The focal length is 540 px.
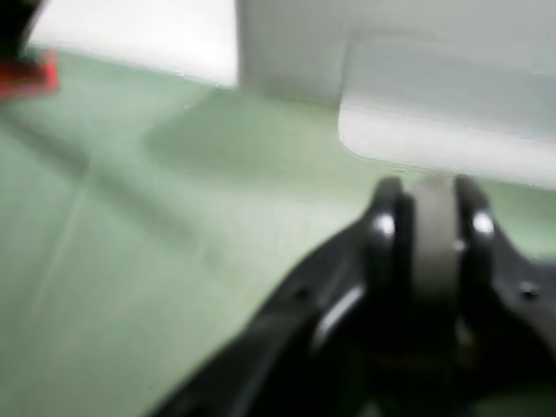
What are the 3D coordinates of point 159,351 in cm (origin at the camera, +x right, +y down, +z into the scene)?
(-8.1, 10.3, 40.9)

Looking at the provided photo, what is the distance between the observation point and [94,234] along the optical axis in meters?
0.474

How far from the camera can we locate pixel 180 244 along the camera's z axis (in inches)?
18.38

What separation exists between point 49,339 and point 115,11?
382 mm

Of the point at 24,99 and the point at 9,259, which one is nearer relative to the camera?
the point at 9,259

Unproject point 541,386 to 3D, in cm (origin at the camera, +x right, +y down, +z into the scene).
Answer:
(3.6, 2.5, 6.7)

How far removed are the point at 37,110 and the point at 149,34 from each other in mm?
142

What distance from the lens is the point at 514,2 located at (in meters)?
0.437

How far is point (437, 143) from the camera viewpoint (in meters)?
0.532

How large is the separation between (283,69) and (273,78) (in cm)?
1.6

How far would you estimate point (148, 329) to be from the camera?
420 millimetres

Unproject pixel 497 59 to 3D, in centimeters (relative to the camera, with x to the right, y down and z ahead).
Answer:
(20.4, -14.1, 48.0)

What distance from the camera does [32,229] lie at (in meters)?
0.479

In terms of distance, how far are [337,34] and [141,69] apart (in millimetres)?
211

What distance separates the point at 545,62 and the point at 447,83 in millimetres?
96

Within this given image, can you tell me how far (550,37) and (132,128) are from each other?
15.46 inches

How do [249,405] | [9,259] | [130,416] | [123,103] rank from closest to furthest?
[249,405]
[130,416]
[9,259]
[123,103]

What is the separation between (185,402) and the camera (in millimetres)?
67

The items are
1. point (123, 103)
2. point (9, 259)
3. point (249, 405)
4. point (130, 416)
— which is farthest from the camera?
point (123, 103)

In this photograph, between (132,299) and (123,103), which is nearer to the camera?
(132,299)

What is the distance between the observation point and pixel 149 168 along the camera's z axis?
0.518m

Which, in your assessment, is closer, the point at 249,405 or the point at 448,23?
the point at 249,405

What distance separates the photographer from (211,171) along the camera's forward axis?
51.7 centimetres
